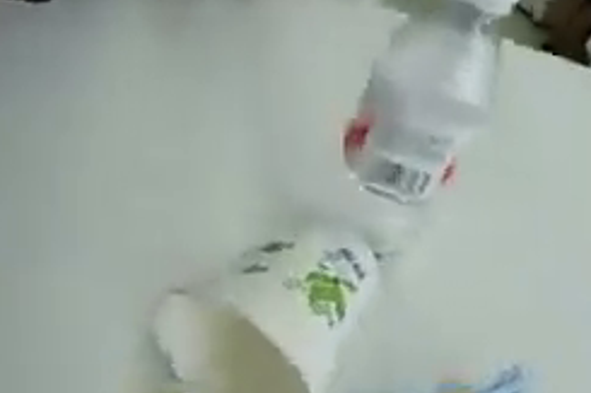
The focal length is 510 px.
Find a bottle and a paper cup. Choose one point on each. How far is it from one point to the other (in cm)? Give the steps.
Bottle: at (423, 104), depth ~ 21.2 cm
Paper cup: at (295, 304), depth ~ 17.5 cm
Gap across the image ~ 9.3 cm
Depth gap = 21.2 - 17.5 = 3.7 cm
Straight-line distance = sqrt(gap across the image**2 + depth gap**2) = sqrt(9.3**2 + 3.7**2) = 10.0 cm
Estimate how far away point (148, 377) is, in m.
0.20
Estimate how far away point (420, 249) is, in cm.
31.0
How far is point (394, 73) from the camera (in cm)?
21.9
